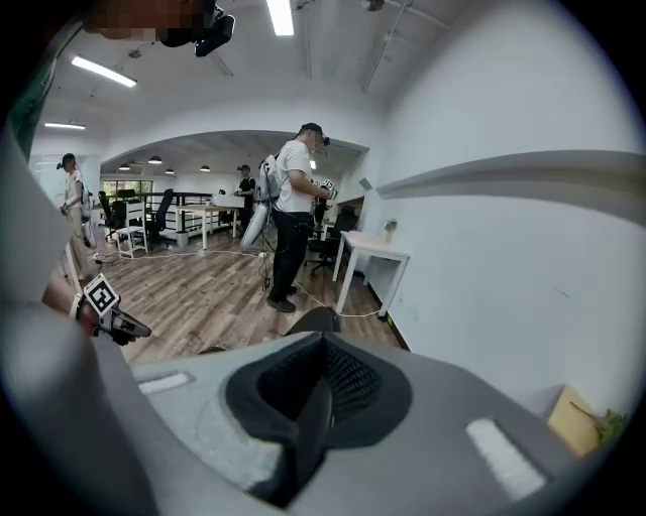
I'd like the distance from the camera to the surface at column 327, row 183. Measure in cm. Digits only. 128.8
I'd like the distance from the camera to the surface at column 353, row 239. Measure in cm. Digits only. 154.8
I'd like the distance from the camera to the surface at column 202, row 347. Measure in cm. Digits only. 82.1
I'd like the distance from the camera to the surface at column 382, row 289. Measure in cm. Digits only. 183.2
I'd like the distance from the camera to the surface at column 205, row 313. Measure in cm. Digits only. 112.2
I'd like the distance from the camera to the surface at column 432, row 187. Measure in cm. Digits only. 114.1
